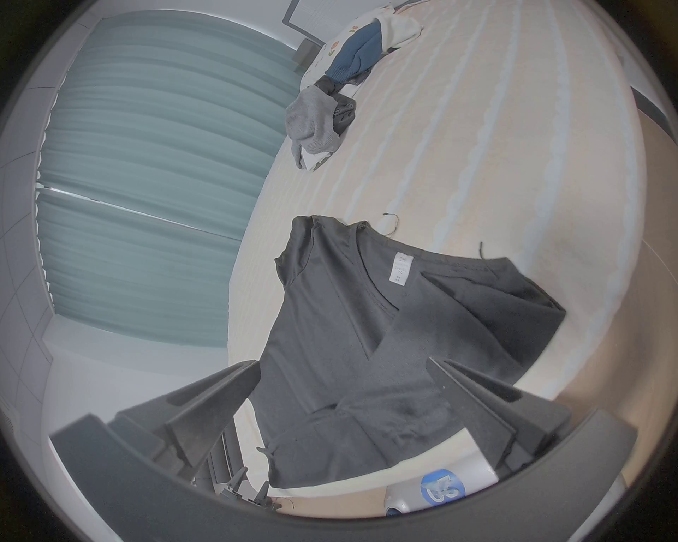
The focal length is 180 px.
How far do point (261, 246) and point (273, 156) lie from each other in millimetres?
1034

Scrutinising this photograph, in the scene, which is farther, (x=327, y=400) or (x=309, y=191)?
(x=309, y=191)

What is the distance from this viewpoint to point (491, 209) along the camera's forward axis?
0.403 feet

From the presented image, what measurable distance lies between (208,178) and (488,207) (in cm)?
169.1

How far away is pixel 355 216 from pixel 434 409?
0.826 ft

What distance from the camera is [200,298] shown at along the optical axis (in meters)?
1.68

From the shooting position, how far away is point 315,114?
0.31 meters

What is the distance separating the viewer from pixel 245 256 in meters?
1.04

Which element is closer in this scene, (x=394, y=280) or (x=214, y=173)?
(x=394, y=280)

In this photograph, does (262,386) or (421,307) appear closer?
(421,307)

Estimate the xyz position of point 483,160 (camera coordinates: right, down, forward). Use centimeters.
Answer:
(13.9, -10.6, 12.9)

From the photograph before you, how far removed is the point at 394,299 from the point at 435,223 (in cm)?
8.8

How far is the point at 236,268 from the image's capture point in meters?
1.37

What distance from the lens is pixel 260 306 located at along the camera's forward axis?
1.788 feet

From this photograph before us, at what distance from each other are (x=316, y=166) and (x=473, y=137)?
374mm

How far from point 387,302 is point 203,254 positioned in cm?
182.5

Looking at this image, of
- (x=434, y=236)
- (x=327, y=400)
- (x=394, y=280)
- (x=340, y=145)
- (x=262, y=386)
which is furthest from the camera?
(x=262, y=386)

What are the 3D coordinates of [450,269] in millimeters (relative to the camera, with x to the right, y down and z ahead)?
(98, -1, 145)

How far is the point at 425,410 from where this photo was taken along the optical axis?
124 mm

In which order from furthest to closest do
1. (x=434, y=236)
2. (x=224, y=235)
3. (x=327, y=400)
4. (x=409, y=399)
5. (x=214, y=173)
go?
(x=224, y=235) → (x=214, y=173) → (x=327, y=400) → (x=434, y=236) → (x=409, y=399)

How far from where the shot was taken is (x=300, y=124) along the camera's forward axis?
0.36 meters

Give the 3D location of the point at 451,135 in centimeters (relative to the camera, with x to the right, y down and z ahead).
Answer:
(13.0, -15.5, 15.8)

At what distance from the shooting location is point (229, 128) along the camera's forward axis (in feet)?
3.36
